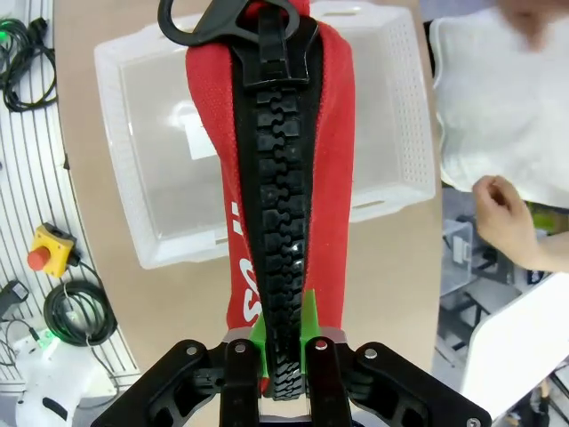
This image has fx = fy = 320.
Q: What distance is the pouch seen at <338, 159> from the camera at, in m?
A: I'd say 0.134 m.
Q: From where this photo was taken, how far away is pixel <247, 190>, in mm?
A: The depth is 97 mm.
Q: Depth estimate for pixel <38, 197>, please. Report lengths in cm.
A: Depth: 49.3 cm.
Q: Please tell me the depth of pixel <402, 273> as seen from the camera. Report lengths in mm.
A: 562 mm.
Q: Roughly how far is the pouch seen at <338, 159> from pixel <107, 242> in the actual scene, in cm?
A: It comes to 41.4 cm.
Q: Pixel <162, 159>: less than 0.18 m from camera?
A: no
